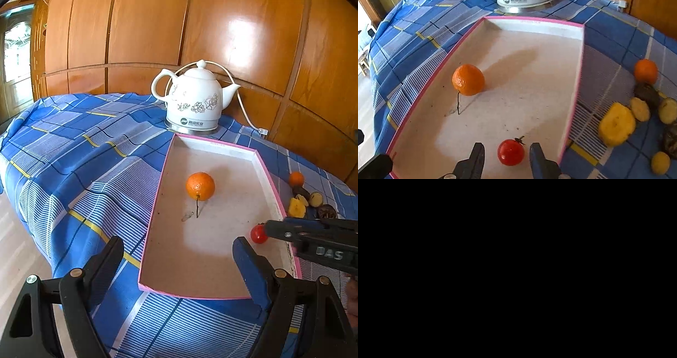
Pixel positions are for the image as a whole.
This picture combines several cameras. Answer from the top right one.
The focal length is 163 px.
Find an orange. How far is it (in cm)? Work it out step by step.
Location: (468, 80)
Endpoints: (453, 72), (473, 95)
Size in pixels = sqrt((473 - 453)^2 + (95 - 72)^2) = 30 px
Actual size: about 3.8 cm
Distance from the camera = focal length * actual size / size in pixels = 163 * 3.8 / 30 = 20.6 cm
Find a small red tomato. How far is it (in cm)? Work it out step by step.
Location: (510, 152)
Endpoints: (497, 153), (525, 150)
Size in pixels = sqrt((525 - 497)^2 + (153 - 150)^2) = 28 px
Actual size: about 2.7 cm
Distance from the camera = focal length * actual size / size in pixels = 163 * 2.7 / 28 = 15.7 cm
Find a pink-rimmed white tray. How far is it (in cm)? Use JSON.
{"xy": [574, 104], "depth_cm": 15.2}
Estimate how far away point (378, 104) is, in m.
0.249
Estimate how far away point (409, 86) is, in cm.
24.0
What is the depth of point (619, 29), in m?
0.247
